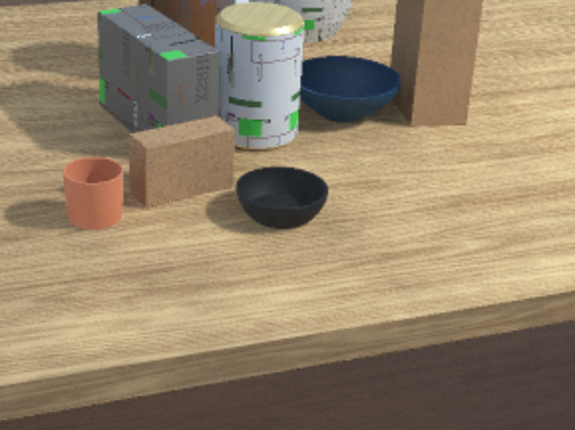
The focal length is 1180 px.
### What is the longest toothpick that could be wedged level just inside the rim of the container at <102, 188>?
4.2 cm

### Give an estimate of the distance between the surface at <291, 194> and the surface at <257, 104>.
9.4 cm

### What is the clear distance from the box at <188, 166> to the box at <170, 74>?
3.5 cm

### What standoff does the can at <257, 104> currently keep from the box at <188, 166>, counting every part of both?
4.6 cm

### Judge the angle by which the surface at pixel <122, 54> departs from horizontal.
90 degrees

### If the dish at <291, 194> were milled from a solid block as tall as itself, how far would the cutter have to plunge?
1.9 cm

